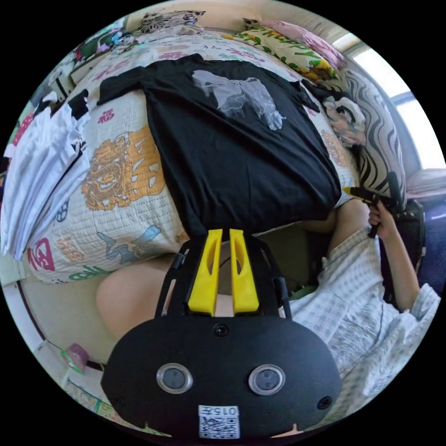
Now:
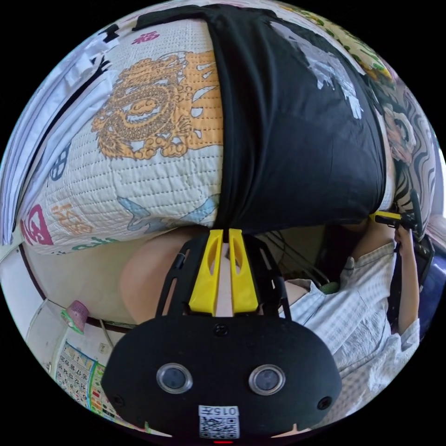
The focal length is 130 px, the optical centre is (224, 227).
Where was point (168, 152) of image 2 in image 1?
[120, 204]
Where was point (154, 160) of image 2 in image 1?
[114, 210]
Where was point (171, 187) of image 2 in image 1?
[123, 224]
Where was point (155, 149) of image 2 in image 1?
[114, 204]
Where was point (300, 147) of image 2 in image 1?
[204, 180]
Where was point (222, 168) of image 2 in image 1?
[150, 209]
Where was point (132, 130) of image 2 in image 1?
[103, 193]
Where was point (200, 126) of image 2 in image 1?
[136, 186]
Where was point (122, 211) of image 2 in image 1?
[100, 241]
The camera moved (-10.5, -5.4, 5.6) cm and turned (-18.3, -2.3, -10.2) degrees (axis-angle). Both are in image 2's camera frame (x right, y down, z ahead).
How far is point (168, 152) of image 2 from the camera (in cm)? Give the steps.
In image 1: (120, 204)
Lens distortion: too large to triangulate
Estimated depth ≈ 10.8 cm
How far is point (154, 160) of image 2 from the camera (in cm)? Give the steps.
In image 1: (114, 210)
Lens distortion: too large to triangulate
Estimated depth ≈ 10.7 cm
